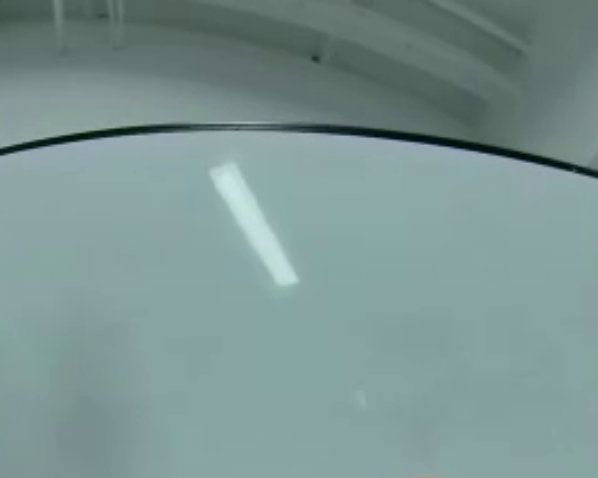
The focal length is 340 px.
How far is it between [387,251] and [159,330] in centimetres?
20.0

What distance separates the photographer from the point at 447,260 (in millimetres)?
289

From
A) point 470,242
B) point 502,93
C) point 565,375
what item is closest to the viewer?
point 565,375

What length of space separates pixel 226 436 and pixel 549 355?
0.26 m

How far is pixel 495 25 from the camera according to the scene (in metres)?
1.57

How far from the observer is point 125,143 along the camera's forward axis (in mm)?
437

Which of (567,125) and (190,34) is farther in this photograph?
(190,34)

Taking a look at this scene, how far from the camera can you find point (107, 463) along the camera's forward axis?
189mm

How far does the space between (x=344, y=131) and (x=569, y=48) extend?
5.448 ft

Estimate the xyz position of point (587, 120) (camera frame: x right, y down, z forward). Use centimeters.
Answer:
(112.6, -55.6, 109.9)

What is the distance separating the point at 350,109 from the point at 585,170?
142.0 cm

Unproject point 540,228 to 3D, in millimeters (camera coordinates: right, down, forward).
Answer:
(258, -23, 317)

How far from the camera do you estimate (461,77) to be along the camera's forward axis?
1.72 metres

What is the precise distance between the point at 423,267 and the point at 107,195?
13.24 inches

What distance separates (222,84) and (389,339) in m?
1.62

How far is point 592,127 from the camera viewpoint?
42.16 inches

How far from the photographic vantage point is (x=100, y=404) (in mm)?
216

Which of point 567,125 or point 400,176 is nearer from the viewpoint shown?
point 400,176

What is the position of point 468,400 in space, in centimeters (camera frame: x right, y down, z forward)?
(11.9, 11.2, 20.2)

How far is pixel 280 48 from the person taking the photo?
1943 mm

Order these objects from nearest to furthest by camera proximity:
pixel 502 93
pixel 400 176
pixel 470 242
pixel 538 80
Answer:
pixel 470 242
pixel 400 176
pixel 538 80
pixel 502 93

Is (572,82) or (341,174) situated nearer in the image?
(341,174)

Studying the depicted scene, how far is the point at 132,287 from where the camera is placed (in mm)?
284
